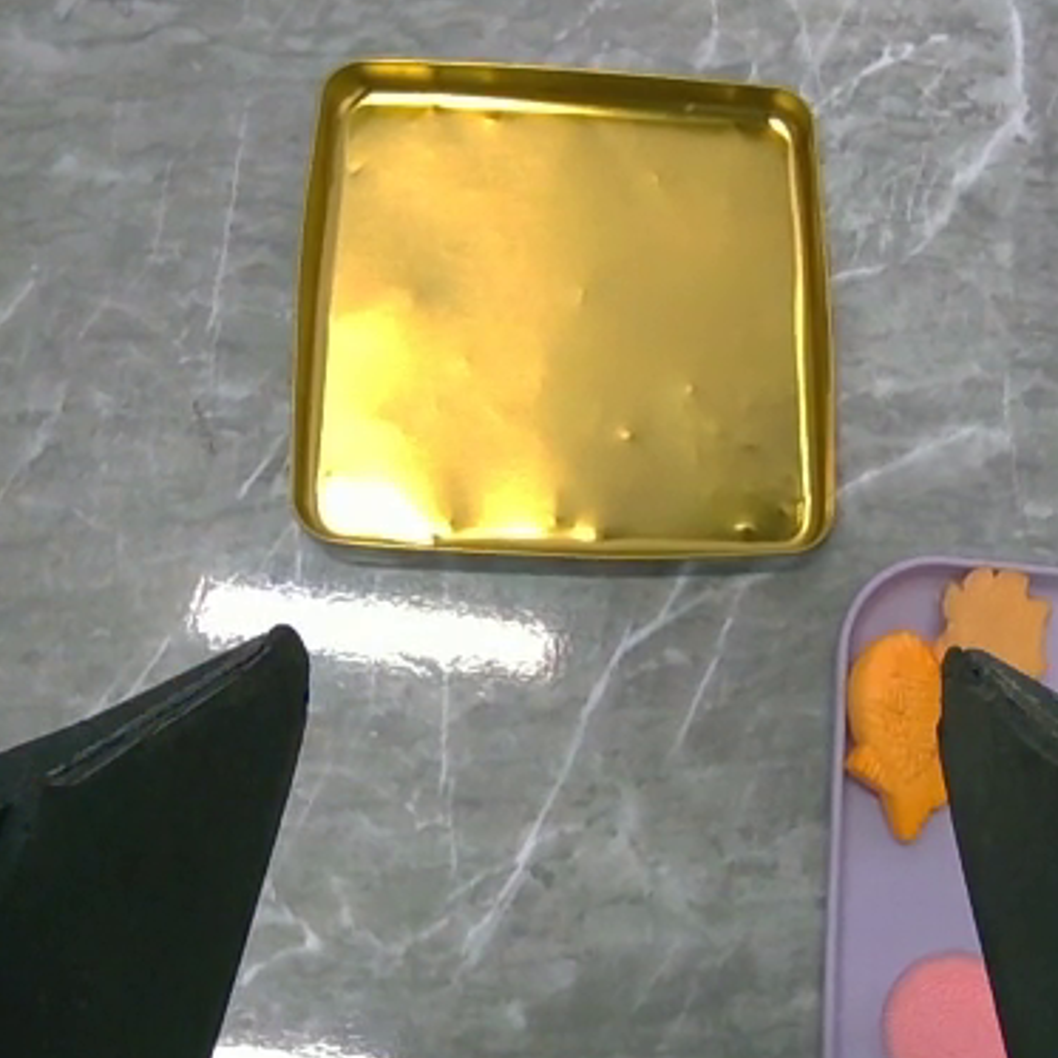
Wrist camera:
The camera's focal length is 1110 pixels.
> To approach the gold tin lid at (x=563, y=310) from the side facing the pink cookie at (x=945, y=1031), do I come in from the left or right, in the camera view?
right
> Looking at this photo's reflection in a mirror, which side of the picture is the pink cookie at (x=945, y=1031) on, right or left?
left
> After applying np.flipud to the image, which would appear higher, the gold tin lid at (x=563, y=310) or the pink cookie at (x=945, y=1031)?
the pink cookie
